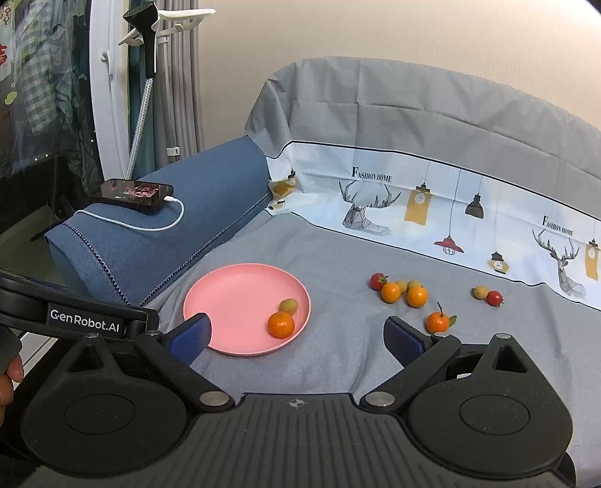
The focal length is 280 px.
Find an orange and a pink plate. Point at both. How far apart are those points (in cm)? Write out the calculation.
Orange: pixel (280, 324), depth ~ 38.7 cm
Pink plate: pixel (239, 297), depth ~ 45.9 cm
Gap across the image ~ 7.8 cm
Depth gap = 45.9 - 38.7 = 7.2 cm
Total distance = sqrt(gap across the image**2 + depth gap**2) = sqrt(7.8**2 + 7.2**2) = 10.6 cm
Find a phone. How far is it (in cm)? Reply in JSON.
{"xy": [145, 197], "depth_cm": 40.5}
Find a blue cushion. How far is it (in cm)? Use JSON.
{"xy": [122, 265], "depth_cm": 34.5}
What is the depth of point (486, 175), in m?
0.619
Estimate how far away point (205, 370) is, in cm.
34.5
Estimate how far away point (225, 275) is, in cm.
48.7
